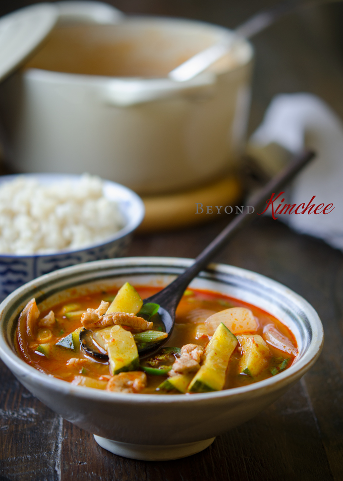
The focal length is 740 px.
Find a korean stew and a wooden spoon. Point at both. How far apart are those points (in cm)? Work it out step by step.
Korean stew: at (135, 325), depth ≈ 38.6 cm
Wooden spoon: at (215, 246), depth ≈ 46.2 cm
Difference in the image plane ≈ 6.1 cm
Depth difference = 46.2 - 38.6 = 7.6 cm
Straight-line distance = √(difference in the image plane² + depth difference²) = √(6.1² + 7.6²) = 9.7 cm
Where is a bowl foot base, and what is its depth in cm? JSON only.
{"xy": [153, 449], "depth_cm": 36.8}
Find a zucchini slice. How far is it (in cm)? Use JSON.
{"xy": [215, 362], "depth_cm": 36.8}
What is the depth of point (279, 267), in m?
0.608
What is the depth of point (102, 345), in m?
0.380
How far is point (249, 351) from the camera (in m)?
0.383
